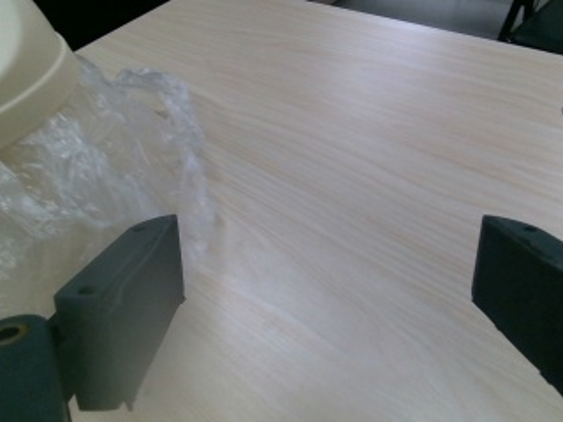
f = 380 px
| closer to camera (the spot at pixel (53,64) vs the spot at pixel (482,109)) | The spot at pixel (53,64) |
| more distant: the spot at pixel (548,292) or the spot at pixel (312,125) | The spot at pixel (312,125) |
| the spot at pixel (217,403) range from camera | 207 mm |
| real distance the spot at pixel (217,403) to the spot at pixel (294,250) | 105 mm |
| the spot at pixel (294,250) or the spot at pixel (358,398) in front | The spot at pixel (358,398) |
